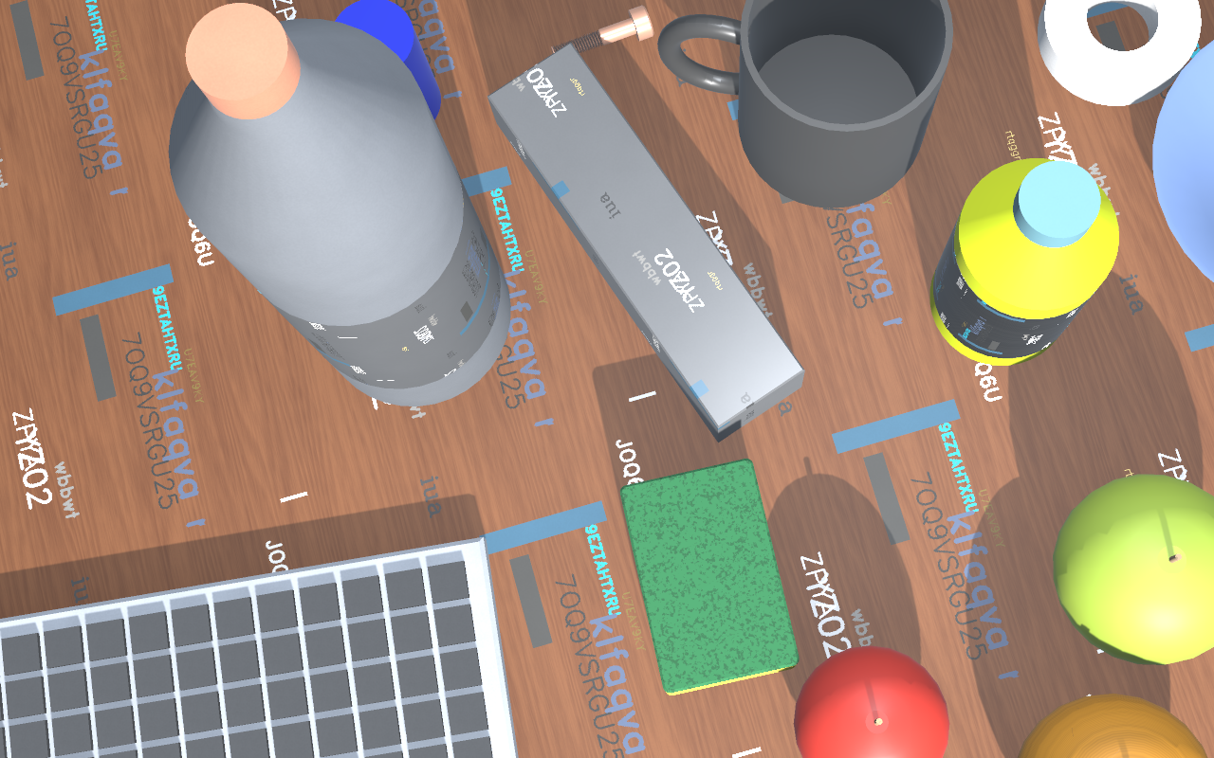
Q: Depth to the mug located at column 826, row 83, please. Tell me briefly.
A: Maybe 0.828 metres.
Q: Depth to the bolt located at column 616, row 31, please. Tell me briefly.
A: Maybe 0.832 metres.
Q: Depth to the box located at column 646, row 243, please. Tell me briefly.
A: Maybe 0.783 metres.
